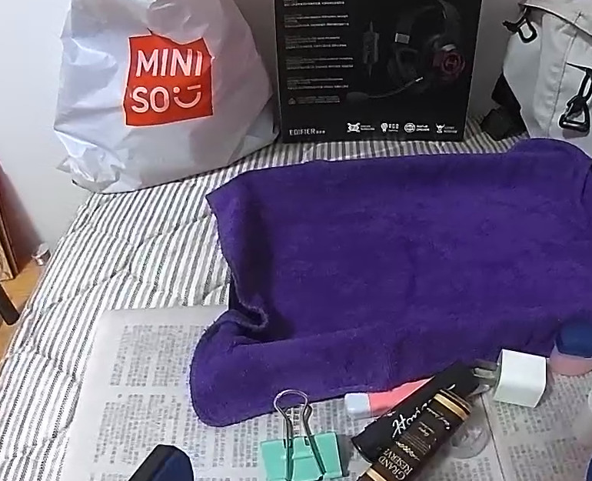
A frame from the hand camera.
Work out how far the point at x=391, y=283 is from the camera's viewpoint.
Close to 34.1 cm.
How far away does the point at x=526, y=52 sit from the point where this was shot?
46.1 cm, roughly.
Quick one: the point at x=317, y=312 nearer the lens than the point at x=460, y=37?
Yes.
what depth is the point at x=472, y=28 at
43.8 cm or so.
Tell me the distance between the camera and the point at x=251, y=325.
The point at x=251, y=325 sits about 28.9 cm away.
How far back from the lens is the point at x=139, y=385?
Estimated at 29.7 cm.
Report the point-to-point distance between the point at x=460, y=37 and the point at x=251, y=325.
Approximately 36.6 cm.
